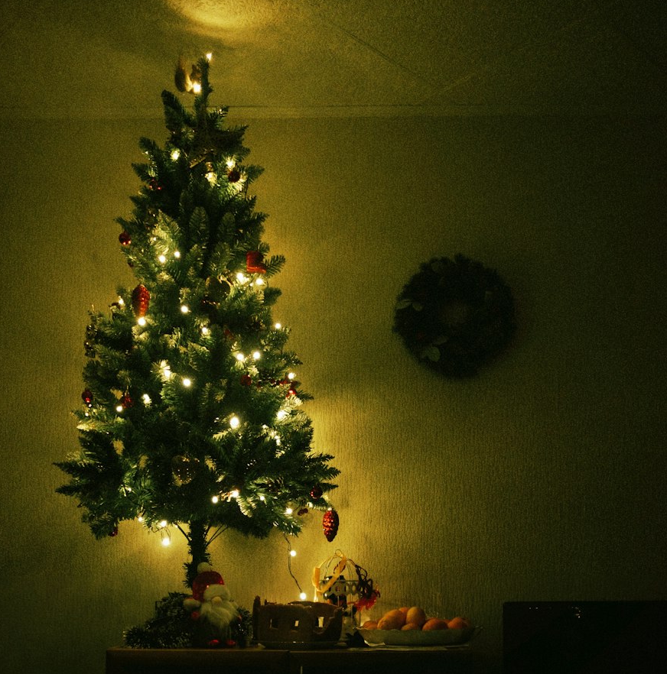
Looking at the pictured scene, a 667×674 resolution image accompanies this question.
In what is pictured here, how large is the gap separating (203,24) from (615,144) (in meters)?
1.89

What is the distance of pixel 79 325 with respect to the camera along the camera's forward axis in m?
3.46

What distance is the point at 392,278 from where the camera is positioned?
353 centimetres

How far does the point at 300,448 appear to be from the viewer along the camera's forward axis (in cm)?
276

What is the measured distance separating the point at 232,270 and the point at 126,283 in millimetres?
886

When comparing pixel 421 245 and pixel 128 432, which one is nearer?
pixel 128 432

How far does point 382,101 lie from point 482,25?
65 centimetres

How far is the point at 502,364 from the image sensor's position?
3.45 m

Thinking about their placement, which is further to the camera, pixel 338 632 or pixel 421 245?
pixel 421 245

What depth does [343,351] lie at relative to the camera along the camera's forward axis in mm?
3475

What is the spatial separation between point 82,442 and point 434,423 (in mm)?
1481

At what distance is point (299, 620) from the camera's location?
2671 millimetres

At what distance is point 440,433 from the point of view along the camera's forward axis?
340 cm

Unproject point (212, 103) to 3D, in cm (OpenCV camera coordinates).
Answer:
(-54, -104, 355)

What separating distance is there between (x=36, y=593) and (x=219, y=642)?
1.10m

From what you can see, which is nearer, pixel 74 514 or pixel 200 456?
pixel 200 456

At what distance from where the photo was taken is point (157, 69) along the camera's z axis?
10.7 feet

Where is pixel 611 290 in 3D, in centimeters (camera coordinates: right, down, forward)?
(121, -20, 350)

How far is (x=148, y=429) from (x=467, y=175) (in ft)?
6.11

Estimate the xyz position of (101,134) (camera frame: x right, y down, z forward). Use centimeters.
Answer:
(-106, -92, 362)

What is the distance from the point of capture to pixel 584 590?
3.28m
